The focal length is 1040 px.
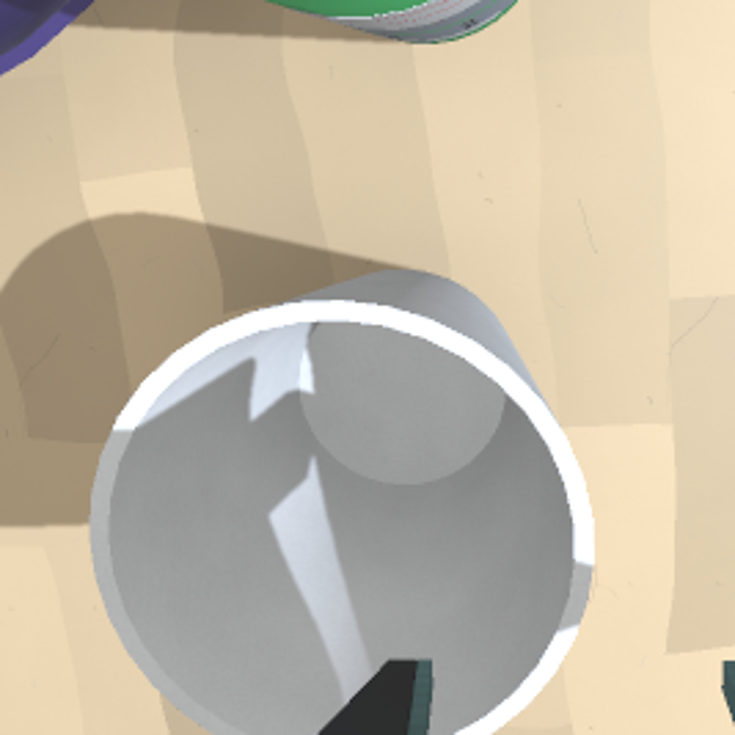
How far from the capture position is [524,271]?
23.7 cm

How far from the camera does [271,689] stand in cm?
18.4

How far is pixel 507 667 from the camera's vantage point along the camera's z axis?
0.566ft

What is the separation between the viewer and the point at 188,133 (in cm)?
24.0

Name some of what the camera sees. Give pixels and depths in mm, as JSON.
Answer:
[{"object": "cup", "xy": [342, 516], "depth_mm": 235}]

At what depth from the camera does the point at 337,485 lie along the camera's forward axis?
24.4 centimetres

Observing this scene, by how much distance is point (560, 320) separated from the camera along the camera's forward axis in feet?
0.784

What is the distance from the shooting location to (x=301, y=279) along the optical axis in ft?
0.805

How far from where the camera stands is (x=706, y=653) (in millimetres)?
257
